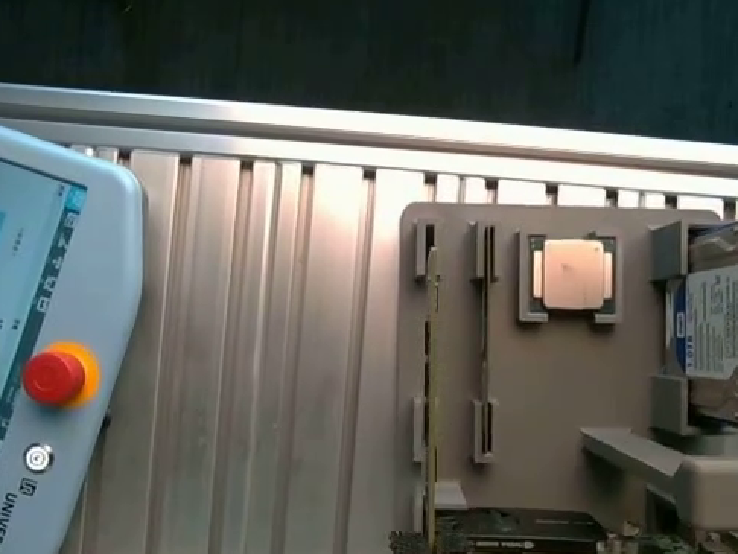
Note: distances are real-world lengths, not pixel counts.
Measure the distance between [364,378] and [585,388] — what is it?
14.0cm

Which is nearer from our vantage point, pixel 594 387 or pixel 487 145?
pixel 594 387

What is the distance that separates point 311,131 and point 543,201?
0.521 ft

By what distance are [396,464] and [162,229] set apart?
212 mm

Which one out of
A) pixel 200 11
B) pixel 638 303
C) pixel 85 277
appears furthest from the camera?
pixel 200 11

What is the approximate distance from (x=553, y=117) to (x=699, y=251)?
100.6 centimetres

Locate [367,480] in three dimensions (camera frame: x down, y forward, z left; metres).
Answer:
(0.129, 0.371, 0.001)

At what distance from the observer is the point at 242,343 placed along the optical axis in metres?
0.385

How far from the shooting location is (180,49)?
1291 mm

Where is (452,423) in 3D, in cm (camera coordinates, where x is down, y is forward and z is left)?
(9.2, 36.8, -5.3)

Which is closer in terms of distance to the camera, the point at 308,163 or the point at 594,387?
the point at 594,387

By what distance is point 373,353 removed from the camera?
38.1cm

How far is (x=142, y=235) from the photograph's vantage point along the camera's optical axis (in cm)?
36.1

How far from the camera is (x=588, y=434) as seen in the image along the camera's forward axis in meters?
0.359

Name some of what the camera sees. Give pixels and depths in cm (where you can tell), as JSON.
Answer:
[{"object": "square silver processor", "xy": [571, 273], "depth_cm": 36.3}, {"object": "red stop button", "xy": [58, 378], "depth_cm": 32.7}, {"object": "ram", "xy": [434, 405]}]

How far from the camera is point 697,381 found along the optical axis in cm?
32.4

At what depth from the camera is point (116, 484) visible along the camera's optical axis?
1.239 ft

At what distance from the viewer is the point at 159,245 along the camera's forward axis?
1.287 ft
